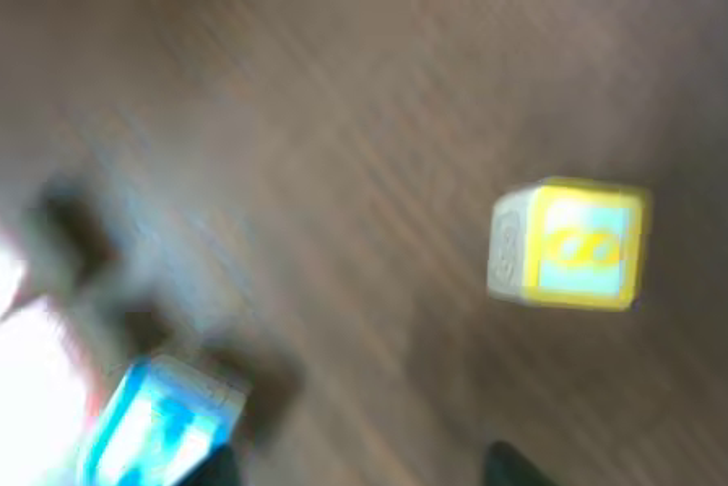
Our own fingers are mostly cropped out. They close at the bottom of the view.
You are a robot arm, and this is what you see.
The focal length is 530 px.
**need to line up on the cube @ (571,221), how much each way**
5.6 centimeters to the right / 3.1 centimeters up

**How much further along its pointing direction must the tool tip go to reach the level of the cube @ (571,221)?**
5.9 centimeters

